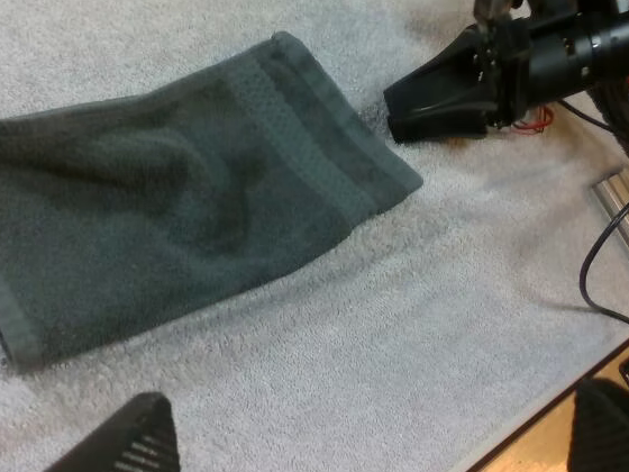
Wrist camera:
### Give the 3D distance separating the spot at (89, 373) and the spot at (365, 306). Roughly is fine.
0.18m

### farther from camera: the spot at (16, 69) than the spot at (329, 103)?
nope

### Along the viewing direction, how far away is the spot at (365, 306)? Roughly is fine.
0.45m

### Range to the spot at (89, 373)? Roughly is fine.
0.36m

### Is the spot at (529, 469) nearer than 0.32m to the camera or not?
nope

